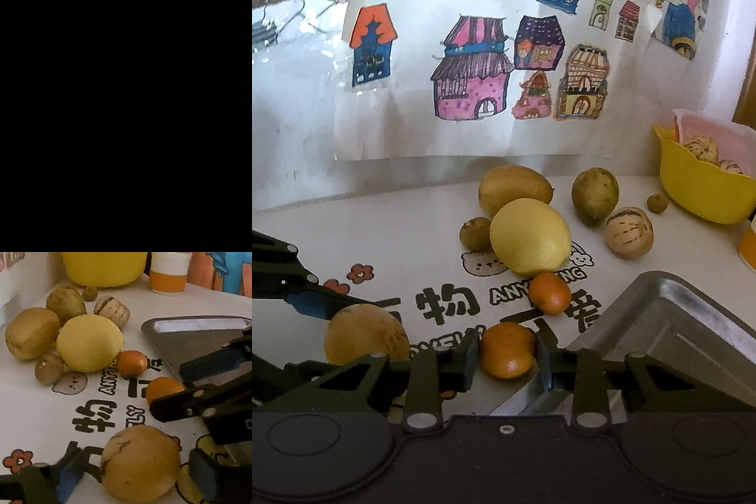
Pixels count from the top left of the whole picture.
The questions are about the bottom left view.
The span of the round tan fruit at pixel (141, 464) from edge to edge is 4.2 cm.
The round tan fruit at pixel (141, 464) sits 12.9 cm from the camera.
